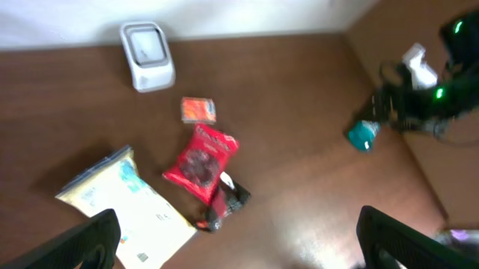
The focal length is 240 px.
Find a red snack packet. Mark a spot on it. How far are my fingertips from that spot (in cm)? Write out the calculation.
Where the fingertips would meet: pixel (237, 220), depth: about 9.5 cm
Red snack packet: pixel (202, 161), depth: about 52.9 cm
Ahead = object depth - fingertip depth = 52.9 - 9.5 = 43.4 cm
Right of the fingertips: about -8.1 cm
Down from the fingertips: about 2.4 cm
Total distance = sqrt(ahead^2 + right^2 + down^2) = sqrt(43.4^2 + (-8.1)^2 + 2.4^2) = 44.2 cm
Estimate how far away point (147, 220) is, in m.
0.442
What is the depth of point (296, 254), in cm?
56.9
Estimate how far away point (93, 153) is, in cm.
47.8
